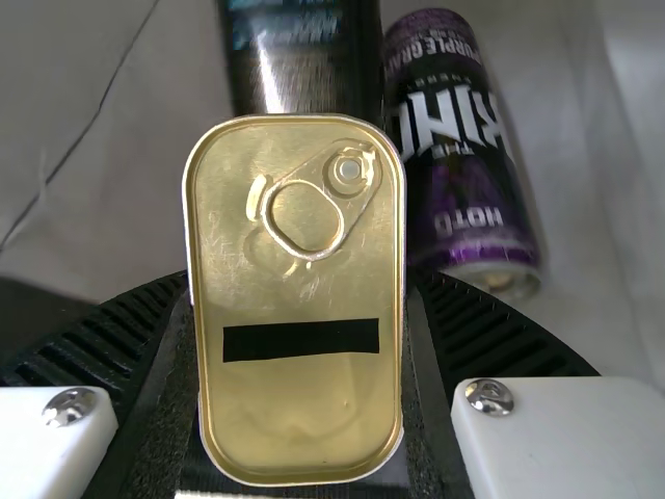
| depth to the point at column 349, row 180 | 0.101 m. |
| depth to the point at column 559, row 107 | 0.241 m. |
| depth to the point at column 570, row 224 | 0.213 m. |
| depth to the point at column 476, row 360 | 0.078 m. |
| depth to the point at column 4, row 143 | 0.292 m. |
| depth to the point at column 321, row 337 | 0.103 m. |
